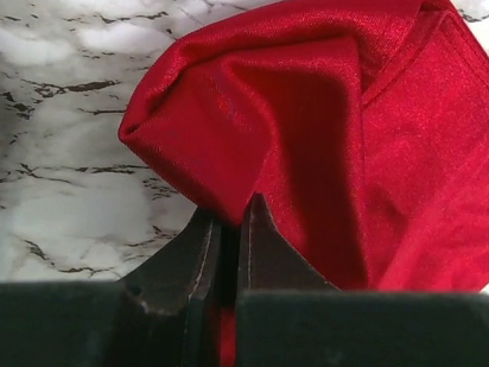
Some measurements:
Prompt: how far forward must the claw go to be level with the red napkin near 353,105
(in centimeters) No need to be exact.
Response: 2

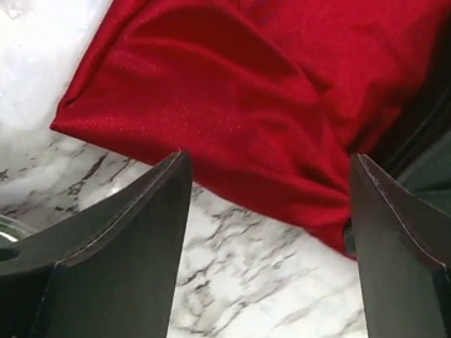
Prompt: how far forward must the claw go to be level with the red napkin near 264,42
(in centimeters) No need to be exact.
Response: 7

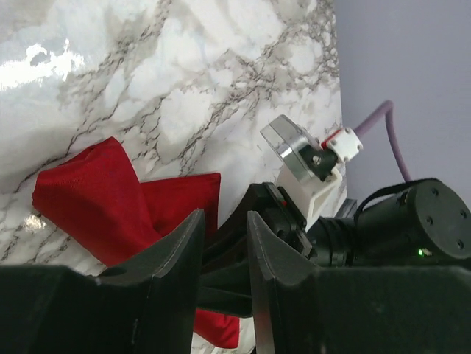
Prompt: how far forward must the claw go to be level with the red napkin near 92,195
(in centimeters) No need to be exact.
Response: 2

